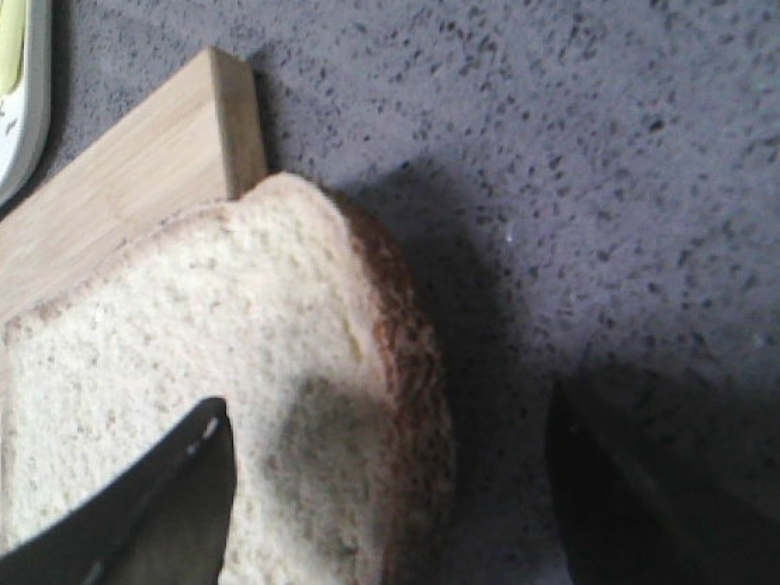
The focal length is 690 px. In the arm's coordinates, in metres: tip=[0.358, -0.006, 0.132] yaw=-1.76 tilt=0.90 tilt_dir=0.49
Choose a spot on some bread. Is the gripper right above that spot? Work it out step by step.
Bread: pixel (269, 301)
Where the gripper would land: (400, 441)
Offset right in the picture ≈ -0.031 m
Offset up in the picture ≈ 0.028 m
Picture right, in the arm's axes = (cos(yaw), sin(yaw)) = (cos(-1.76), sin(-1.76)) = (-0.188, -0.982)
Picture up, in the arm's axes = (-sin(yaw), cos(yaw)) = (0.982, -0.188)
Move = offset right × picture right + offset up × picture up = -0.031 × (-0.188, -0.982) + 0.028 × (0.982, -0.188) = (0.033, 0.025) m
Goal = tip + move = (0.358, -0.006) + (0.033, 0.025) = (0.391, 0.019) m
Length of the move = √(0.033² + 0.025²) = 0.041 m
Lined up (within 0.02 m)? 0.041 ≥ 0.02, so no
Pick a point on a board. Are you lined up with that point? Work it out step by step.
Board: pixel (187, 146)
Where the gripper would land: (400, 441)
Offset right in the picture ≈ -0.084 m
Offset up in the picture ≈ 0.085 m
Picture right, in the arm's axes = (cos(yaw), sin(yaw)) = (cos(-1.76), sin(-1.76)) = (-0.188, -0.982)
Picture up, in the arm's axes = (-sin(yaw), cos(yaw)) = (0.982, -0.188)
Move = offset right × picture right + offset up × picture up = -0.084 × (-0.188, -0.982) + 0.085 × (0.982, -0.188) = (0.099, 0.067) m
Goal = tip + move = (0.358, -0.006) + (0.099, 0.067) = (0.457, 0.061) m
Length of the move = √(0.099² + 0.067²) = 0.120 m
Lined up (within 0.02 m)? 0.120 ≥ 0.02, so no
